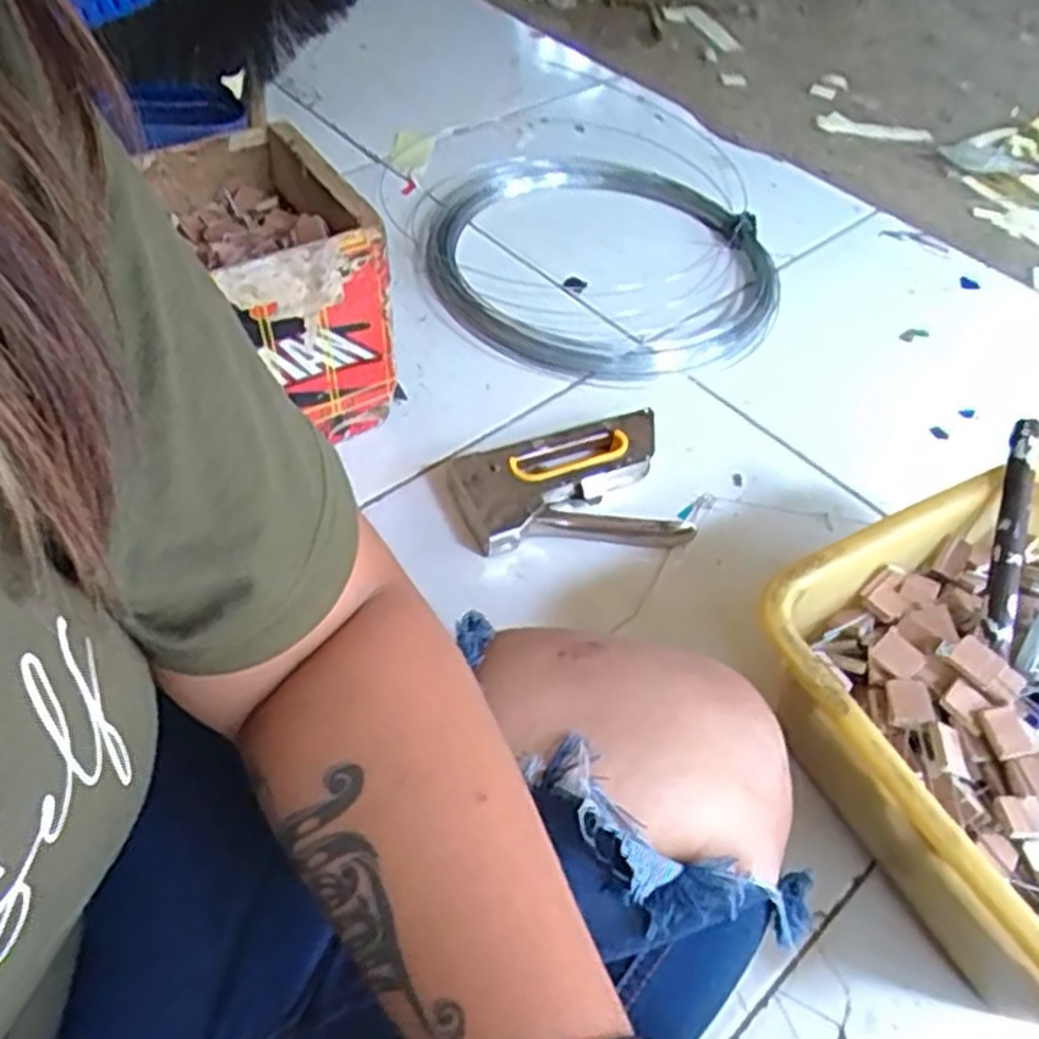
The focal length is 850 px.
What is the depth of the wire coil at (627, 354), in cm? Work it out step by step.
Endpoints: (425, 238), (777, 310)
Physical size ~ 35.1 cm
Size in pixels = sqrt((777 - 425)**2 + (310 - 238)**2) = 359 px
Depth = focal length * physical size / size in pixels = 850 * 35.1 / 359 = 83.1 cm
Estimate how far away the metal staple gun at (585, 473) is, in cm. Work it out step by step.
Endpoints: (450, 497), (654, 444)
Physical size ~ 15.9 cm
Size in pixels = sqrt((654 - 450)**2 + (497 - 444)**2) = 211 px
Depth = focal length * physical size / size in pixels = 850 * 15.9 / 211 = 64.1 cm
